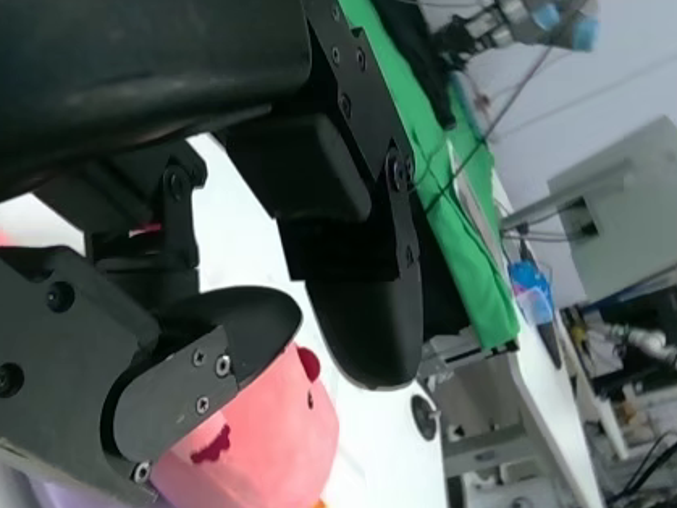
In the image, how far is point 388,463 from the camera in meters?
0.66

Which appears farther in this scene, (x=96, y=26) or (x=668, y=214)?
(x=668, y=214)

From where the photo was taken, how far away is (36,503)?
291 millimetres

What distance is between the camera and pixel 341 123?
0.12 meters

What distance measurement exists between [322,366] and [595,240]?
1.12 meters

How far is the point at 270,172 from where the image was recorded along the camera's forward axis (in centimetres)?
12.6

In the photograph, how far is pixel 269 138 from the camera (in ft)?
0.39

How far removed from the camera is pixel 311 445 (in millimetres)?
329

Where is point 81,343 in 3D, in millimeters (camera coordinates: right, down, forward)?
(-39, 13, 95)

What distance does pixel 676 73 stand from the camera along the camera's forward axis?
1891 millimetres

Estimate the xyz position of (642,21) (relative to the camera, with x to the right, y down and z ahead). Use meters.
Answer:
(0.857, -0.656, 1.820)

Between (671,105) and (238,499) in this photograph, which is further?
(671,105)

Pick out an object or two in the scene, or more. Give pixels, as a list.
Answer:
- green cloth (420, 141)

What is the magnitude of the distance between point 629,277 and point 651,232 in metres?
0.11

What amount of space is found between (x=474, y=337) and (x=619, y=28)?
3.985 ft

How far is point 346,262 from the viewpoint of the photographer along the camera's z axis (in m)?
0.14

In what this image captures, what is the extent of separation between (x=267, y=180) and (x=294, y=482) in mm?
229

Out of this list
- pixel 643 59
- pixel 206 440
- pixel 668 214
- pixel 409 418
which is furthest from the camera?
pixel 643 59
